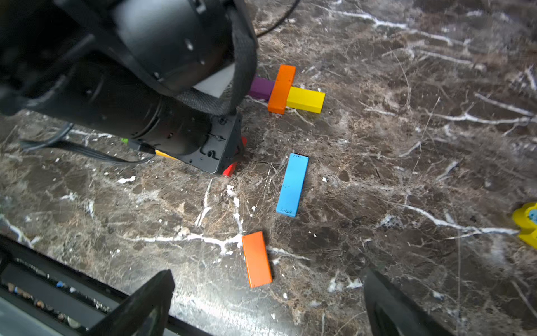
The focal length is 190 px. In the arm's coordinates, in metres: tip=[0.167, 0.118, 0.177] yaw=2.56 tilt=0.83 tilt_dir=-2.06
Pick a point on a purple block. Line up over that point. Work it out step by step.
Purple block: at (261, 86)
Going straight down, the gripper lands at: (279, 260)
Gap right in the picture ≈ -0.026 m
Gap up in the picture ≈ 0.265 m
Picture right, in the arm's axes = (cos(yaw), sin(yaw)) = (cos(2.56), sin(2.56)) = (-0.836, 0.549)
Picture up, in the arm's axes = (-sin(yaw), cos(yaw)) = (-0.549, -0.836)
Move = gap right · picture right + gap up · picture up = -0.026 · (-0.836, 0.549) + 0.265 · (-0.549, -0.836) = (-0.124, -0.236) m
Goal = tip + move = (0.167, 0.118) + (-0.124, -0.236) = (0.043, -0.118) m
Length of the move = √((-0.124)² + (-0.236)²) = 0.267 m
Already lined up (within 0.02 m)? 0.267 ≥ 0.02, so no
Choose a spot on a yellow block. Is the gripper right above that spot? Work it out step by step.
Yellow block: at (303, 99)
Going straight down, the gripper lands at: (279, 260)
Gap right in the picture ≈ 0.045 m
Gap up in the picture ≈ 0.234 m
Picture right, in the arm's axes = (cos(yaw), sin(yaw)) = (cos(2.56), sin(2.56)) = (-0.836, 0.549)
Picture up, in the arm's axes = (-sin(yaw), cos(yaw)) = (-0.549, -0.836)
Move = gap right · picture right + gap up · picture up = 0.045 · (-0.836, 0.549) + 0.234 · (-0.549, -0.836) = (-0.166, -0.171) m
Goal = tip + move = (0.167, 0.118) + (-0.166, -0.171) = (0.001, -0.053) m
Length of the move = √((-0.166)² + (-0.171)²) = 0.238 m
Lined up (within 0.02 m)? 0.238 ≥ 0.02, so no
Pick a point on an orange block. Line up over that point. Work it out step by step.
Orange block: at (286, 74)
Going straight down, the gripper lands at: (279, 260)
Gap right in the picture ≈ 0.018 m
Gap up in the picture ≈ 0.288 m
Picture right, in the arm's axes = (cos(yaw), sin(yaw)) = (cos(2.56), sin(2.56)) = (-0.836, 0.549)
Picture up, in the arm's axes = (-sin(yaw), cos(yaw)) = (-0.549, -0.836)
Move = gap right · picture right + gap up · picture up = 0.018 · (-0.836, 0.549) + 0.288 · (-0.549, -0.836) = (-0.173, -0.231) m
Goal = tip + move = (0.167, 0.118) + (-0.173, -0.231) = (-0.006, -0.113) m
Length of the move = √((-0.173)² + (-0.231)²) = 0.289 m
Already lined up (within 0.02 m)? 0.289 ≥ 0.02, so no
